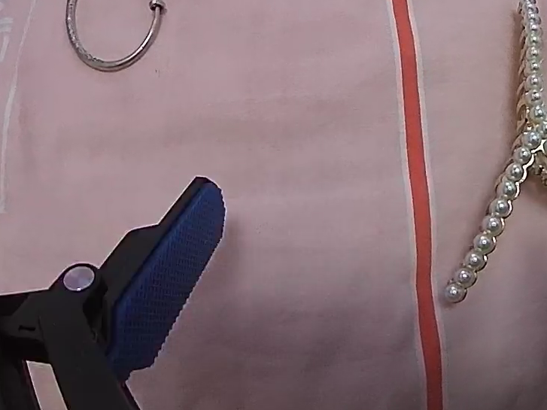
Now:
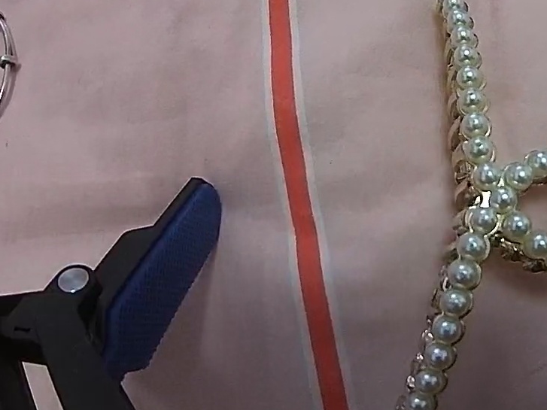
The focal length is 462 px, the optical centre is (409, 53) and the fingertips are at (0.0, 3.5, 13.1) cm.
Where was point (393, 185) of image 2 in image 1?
[476, 118]
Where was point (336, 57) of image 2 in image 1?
[442, 30]
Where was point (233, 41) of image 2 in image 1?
[365, 11]
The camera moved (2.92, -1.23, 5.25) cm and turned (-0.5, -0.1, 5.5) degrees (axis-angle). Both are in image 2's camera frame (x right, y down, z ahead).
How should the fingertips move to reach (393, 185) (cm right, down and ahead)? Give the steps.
In image 1: (476, 118)
Lens distortion: small
With the camera's turn undone = (476, 118) rotated by (0.5, 0.1, -5.5) degrees = (482, 107)
Disparity in x = 482 - 393 = 89 px
Pixels from centre = 482 - 409 = 73 px
Depth = (focal length * move right - pixels from centre * move ahead) / disparity = (462 * 2.92 - 73 * 5.25) / 89 = (1349.04 - 383.25) / 89 = 965.79 / 89 = 10.9 cm
Right of the camera = (x - centre x) * depth / focal length = (393 - 409) * 10.9 / 462 = -0.4 cm
Down from the camera = (y - centre y) * depth / focal length = (185 - 53) * 10.9 / 462 = 3.1 cm
Offset = (right, down, depth) - fingertips = (-0.4, 3.1, 10.9) - (0.0, 3.5, 13.1) = (-0.4, -0.4, -2.2) cm
Is that point where the fingertips would close? yes
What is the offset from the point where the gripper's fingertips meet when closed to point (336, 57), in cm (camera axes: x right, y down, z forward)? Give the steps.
In image 1: (442, 30)
Lens distortion: small
With the camera's turn undone = (442, 30) rotated by (0.5, 0.1, -5.5) degrees = (440, 23)
Disparity in x = 440 - 336 = 104 px
Pixels from centre = 440 - 409 = 31 px
Depth = (focal length * move right - pixels from centre * move ahead) / disparity = (462 * 2.92 - 31 * 5.25) / 104 = (1349.04 - 162.75) / 104 = 1186.29 / 104 = 11.4 cm
Right of the camera = (x - centre x) * depth / focal length = (336 - 409) * 11.4 / 462 = -1.8 cm
Down from the camera = (y - centre y) * depth / focal length = (57 - 53) * 11.4 / 462 = 0.1 cm
Offset = (right, down, depth) - fingertips = (-1.8, 0.1, 11.4) - (0.0, 3.5, 13.1) = (-1.8, -3.4, -1.7) cm
Is that point where the fingertips would close? no
